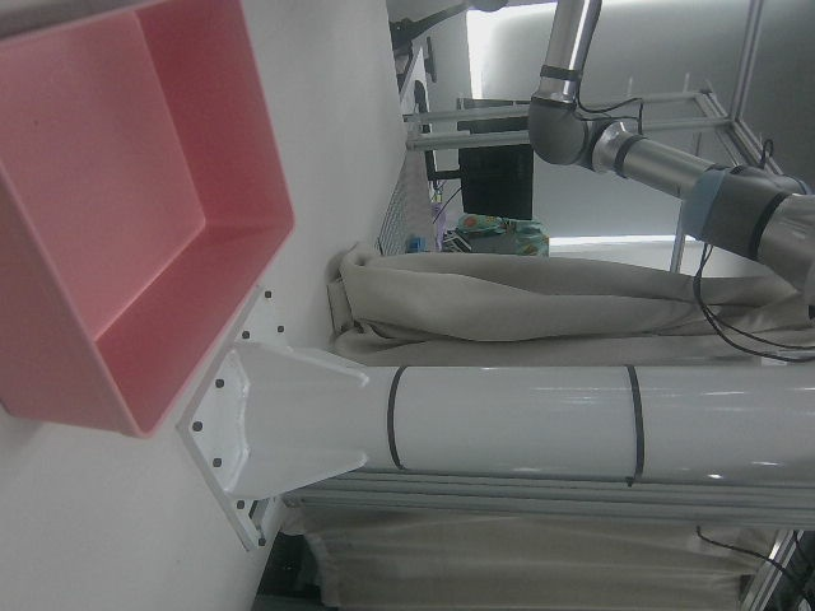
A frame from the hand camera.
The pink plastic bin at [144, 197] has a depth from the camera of 0.54 m.
